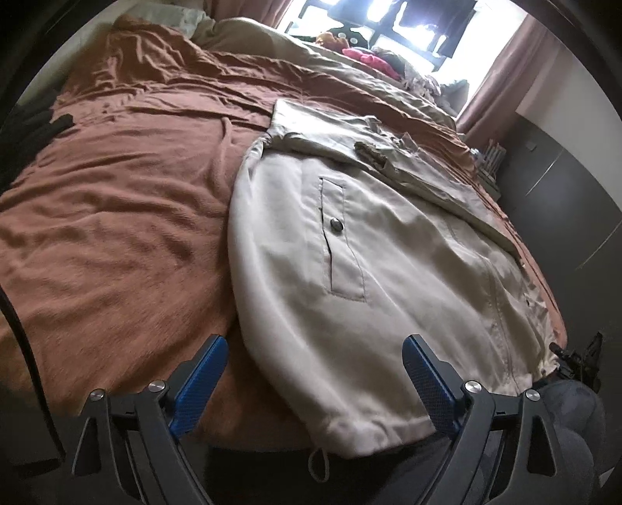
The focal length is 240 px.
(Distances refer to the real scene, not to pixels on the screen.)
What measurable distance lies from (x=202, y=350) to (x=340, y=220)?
0.174m

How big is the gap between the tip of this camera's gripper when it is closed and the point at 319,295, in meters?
0.025

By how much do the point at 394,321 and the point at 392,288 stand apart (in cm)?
4.0

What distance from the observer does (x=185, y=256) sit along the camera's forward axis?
149 mm

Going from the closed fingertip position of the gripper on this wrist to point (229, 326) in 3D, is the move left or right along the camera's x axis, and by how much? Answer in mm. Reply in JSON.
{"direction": "left", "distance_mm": 49}

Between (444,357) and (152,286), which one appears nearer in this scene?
(152,286)

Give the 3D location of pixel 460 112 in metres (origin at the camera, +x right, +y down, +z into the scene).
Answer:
(1.186, -1.266, 1.326)

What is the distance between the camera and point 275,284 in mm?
140

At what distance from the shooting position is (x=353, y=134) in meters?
0.444

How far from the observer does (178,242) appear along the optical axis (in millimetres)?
153

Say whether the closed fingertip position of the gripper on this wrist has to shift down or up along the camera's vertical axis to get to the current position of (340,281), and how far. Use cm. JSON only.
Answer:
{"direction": "up", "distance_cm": 2.7}

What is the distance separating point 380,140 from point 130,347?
1.891 ft

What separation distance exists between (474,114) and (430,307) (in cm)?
191.5

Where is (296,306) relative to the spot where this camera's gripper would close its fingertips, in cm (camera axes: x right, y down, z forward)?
(-0.9, -1.3, 0.6)

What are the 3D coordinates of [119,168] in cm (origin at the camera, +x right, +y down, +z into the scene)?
(-19.8, -10.4, 16.9)

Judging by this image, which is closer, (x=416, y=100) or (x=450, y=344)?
(x=450, y=344)

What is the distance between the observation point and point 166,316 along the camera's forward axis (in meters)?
0.119

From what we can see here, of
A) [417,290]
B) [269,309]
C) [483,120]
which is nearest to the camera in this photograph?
[269,309]

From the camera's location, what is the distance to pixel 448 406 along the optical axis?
6.2 centimetres

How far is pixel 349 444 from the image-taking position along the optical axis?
9.1 cm

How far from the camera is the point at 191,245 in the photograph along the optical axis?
157mm

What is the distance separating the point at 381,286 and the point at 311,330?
0.081 metres

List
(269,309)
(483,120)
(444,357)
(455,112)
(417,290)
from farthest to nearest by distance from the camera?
(455,112)
(483,120)
(417,290)
(444,357)
(269,309)

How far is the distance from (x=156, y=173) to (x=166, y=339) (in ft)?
0.560

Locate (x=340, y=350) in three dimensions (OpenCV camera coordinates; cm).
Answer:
(1.6, 4.6, 13.0)

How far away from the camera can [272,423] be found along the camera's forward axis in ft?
0.362

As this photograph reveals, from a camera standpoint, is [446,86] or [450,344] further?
[446,86]
